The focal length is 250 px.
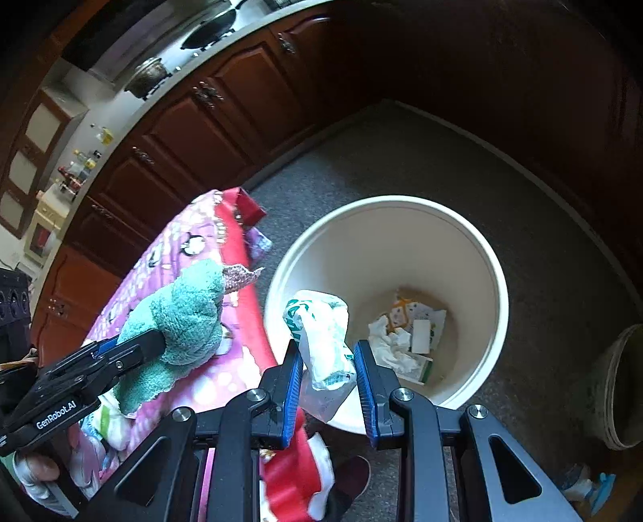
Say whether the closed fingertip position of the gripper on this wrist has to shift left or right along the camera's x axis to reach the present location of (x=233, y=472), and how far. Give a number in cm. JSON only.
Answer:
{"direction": "left", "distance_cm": 2.4}

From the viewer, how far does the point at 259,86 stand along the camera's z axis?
846 millimetres

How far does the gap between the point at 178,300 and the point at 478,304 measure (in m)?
0.309

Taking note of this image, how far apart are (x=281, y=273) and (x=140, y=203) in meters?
1.237

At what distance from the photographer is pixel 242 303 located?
0.237 m

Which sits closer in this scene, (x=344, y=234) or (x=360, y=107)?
(x=344, y=234)

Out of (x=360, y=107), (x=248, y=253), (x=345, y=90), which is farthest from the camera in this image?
(x=360, y=107)

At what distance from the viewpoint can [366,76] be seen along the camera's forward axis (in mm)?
957

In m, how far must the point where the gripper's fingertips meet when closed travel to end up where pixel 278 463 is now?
0.087

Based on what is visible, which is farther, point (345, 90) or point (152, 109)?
point (345, 90)

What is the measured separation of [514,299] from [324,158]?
1049 mm

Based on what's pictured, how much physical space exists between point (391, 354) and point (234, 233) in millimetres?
325

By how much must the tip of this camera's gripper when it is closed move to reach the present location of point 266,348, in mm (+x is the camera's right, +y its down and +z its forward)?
(-54, 21, 92)

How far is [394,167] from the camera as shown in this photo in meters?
0.922

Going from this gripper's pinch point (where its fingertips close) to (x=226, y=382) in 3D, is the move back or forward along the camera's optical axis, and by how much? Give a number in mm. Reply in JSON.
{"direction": "forward", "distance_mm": 39}

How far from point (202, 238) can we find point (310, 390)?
0.839 ft

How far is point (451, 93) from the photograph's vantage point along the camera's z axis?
0.667 m

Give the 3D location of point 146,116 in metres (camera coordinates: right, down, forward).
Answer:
(-0.803, -0.769, 0.709)

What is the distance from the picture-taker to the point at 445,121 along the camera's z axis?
85.2 cm

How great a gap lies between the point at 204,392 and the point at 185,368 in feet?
0.079

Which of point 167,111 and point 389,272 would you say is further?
point 167,111

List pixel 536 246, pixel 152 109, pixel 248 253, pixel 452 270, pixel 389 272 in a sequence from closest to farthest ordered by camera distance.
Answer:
1. pixel 452 270
2. pixel 389 272
3. pixel 248 253
4. pixel 536 246
5. pixel 152 109

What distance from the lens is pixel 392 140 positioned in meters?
0.995

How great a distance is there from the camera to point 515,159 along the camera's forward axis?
622mm

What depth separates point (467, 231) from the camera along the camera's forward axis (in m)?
0.236

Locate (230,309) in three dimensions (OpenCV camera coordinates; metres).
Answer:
(-0.088, 0.023, 0.222)

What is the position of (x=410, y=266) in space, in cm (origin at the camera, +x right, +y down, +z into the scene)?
(14.1, -3.2, 38.8)
